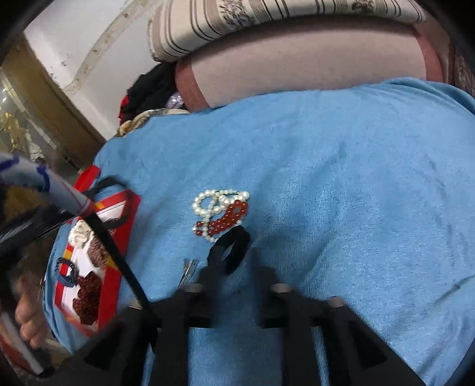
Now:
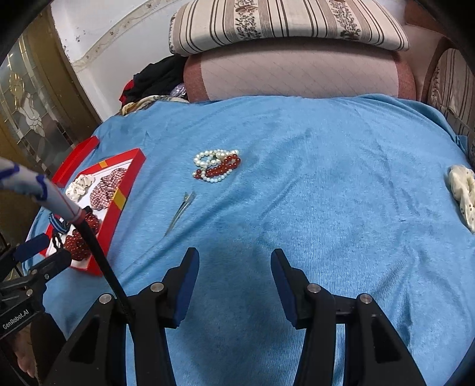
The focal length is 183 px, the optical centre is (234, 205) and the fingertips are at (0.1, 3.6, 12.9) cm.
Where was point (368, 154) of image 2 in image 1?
[421, 179]
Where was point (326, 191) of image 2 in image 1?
[374, 256]
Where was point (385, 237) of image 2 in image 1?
[434, 319]
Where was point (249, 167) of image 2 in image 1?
[263, 221]
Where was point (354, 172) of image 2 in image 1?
[409, 215]
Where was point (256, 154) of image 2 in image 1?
[273, 202]
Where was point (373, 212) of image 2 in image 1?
[425, 278]
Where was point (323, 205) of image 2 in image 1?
[368, 278]
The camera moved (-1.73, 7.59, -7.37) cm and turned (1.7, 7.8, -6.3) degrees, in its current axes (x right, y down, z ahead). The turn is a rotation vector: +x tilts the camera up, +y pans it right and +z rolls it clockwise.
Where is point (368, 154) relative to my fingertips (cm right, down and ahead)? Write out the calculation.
Match in image 1: (421, 179)
Lens distortion: too large to triangulate
Depth: about 22.0 cm
Right of the camera: about 20.8 cm
Down from the camera: about -7.8 cm
From the fingertips = (right, down, depth) - fingertips = (20.8, -7.8, 22.0) - (0.1, 3.6, 12.9) = (20.7, -11.4, 9.1) cm
Between the fingers? no
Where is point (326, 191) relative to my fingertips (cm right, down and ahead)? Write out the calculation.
Match in image 1: (374, 256)
Lens distortion: too large to triangulate
Depth: about 20.3 cm
Right of the camera: about 11.3 cm
Down from the camera: about -1.6 cm
From the fingertips = (right, down, depth) - fingertips = (11.3, -1.6, 20.3) - (0.1, 3.6, 12.9) = (11.2, -5.2, 7.4) cm
Between the fingers? no
